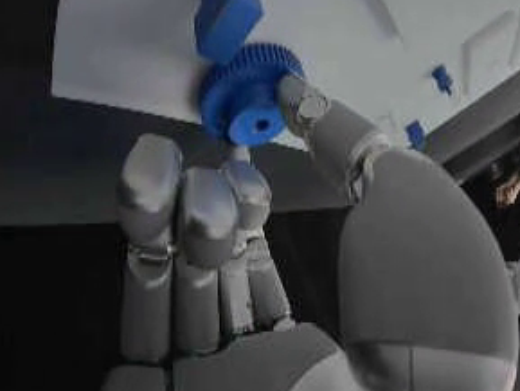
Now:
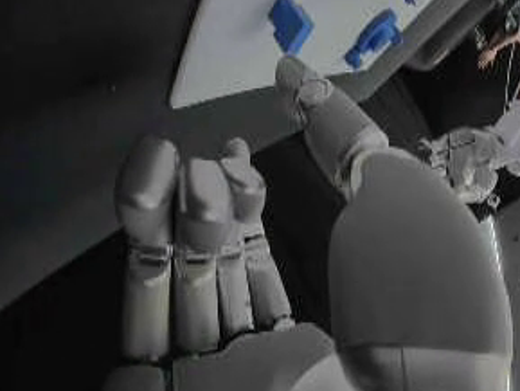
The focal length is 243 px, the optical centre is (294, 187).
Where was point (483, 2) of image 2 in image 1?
[507, 137]
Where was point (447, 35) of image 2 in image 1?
[466, 164]
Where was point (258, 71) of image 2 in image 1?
hidden
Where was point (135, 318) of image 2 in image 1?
on the gripper
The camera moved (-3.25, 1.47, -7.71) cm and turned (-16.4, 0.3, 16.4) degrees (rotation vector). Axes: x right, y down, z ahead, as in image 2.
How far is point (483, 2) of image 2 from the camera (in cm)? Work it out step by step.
In image 1: (507, 137)
Lens distortion: too large to triangulate
Depth ≈ 102.7 cm
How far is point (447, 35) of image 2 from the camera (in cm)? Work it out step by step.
In image 1: (466, 164)
Lens distortion: too large to triangulate
Depth ≈ 121.0 cm
